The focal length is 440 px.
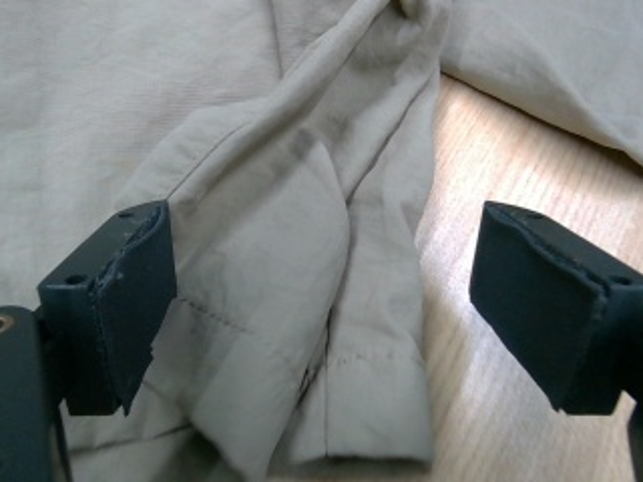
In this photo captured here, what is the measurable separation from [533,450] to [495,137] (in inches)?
3.37

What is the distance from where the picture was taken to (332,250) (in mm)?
102

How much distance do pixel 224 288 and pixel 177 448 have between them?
3.5cm

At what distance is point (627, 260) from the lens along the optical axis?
0.123 metres

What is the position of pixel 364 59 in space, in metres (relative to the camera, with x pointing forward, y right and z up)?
(0.129, 0.012, 0.053)

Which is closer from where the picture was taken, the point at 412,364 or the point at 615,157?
the point at 412,364

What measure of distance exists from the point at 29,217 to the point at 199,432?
6.6 centimetres

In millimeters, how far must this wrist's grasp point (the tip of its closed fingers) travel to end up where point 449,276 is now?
32

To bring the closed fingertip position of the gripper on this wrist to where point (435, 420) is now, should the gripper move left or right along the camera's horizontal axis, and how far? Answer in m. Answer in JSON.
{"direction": "right", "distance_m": 0.024}

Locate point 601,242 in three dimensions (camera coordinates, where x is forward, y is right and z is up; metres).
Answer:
(0.124, 0.077, 0.000)

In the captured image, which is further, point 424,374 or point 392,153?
point 392,153

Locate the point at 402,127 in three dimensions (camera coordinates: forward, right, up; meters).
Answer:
(0.121, 0.022, 0.031)

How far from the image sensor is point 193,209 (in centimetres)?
10.4

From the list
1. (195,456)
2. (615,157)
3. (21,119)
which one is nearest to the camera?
(195,456)

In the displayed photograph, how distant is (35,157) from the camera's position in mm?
107

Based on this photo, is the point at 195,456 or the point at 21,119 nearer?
the point at 195,456

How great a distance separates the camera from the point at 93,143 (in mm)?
110

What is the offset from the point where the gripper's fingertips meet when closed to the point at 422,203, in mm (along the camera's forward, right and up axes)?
(0, 23, 11)

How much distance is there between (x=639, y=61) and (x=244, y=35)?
0.130 m

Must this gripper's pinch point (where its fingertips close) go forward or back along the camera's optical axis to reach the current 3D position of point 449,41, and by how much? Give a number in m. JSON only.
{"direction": "forward", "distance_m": 0.024}

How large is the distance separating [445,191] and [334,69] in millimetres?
46

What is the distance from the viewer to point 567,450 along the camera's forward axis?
0.340ft

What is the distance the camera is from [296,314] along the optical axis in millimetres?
96

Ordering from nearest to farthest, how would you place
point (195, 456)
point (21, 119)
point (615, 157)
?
point (195, 456)
point (21, 119)
point (615, 157)

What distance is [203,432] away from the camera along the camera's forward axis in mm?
88

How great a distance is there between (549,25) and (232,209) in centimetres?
12.5

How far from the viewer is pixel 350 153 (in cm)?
11.6
